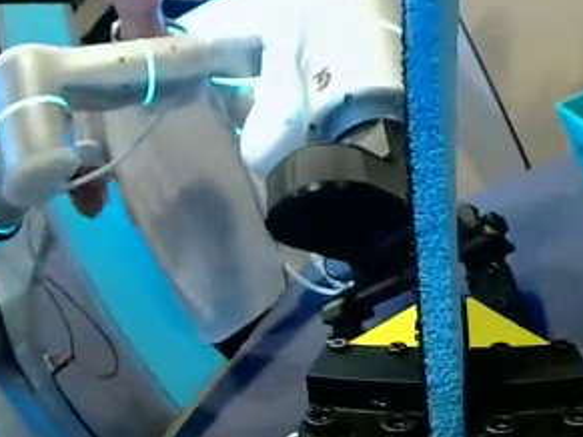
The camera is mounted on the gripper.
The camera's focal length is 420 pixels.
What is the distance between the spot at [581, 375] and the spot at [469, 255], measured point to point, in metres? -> About 0.136 m
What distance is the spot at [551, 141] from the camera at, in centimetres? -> About 150.9 cm
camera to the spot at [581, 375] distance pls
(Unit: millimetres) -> About 64 mm
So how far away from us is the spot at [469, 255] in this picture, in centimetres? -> About 19.5 cm
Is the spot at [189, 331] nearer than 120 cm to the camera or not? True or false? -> False
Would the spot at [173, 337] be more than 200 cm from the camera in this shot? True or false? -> True
